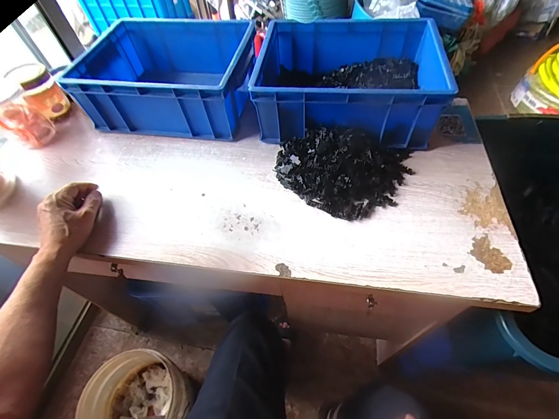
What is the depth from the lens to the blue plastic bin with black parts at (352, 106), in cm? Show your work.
Edge pixels: (248, 84), (457, 85)
True span across the line of sight ≈ 42.6 cm
Apparent span = √((457 - 248)² + (85 - 84)²) = 209 px
Focal length ≈ 290 px
Depth = focal length × true span / apparent span = 290 × 42.6 / 209 = 59.1 cm
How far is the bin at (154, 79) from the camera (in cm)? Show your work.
Edge pixels: (58, 77), (249, 80)
True span across the line of sight ≈ 42.8 cm
Apparent span = √((249 - 58)² + (80 - 77)²) = 191 px
Depth = focal length × true span / apparent span = 290 × 42.8 / 191 = 65.0 cm
